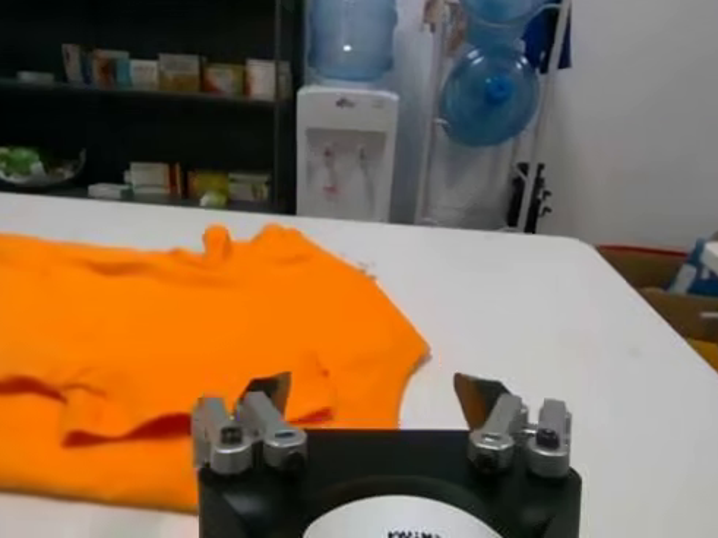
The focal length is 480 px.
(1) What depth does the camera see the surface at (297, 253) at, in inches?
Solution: 20.2 inches
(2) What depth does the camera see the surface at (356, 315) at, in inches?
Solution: 16.1 inches
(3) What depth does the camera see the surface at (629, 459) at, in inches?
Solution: 11.1 inches
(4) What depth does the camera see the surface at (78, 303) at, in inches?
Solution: 15.8 inches
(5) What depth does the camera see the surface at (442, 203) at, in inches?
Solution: 74.3 inches
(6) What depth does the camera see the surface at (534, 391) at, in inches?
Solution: 13.2 inches
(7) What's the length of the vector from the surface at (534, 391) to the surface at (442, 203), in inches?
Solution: 63.1 inches
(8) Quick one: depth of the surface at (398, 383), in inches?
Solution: 13.0 inches
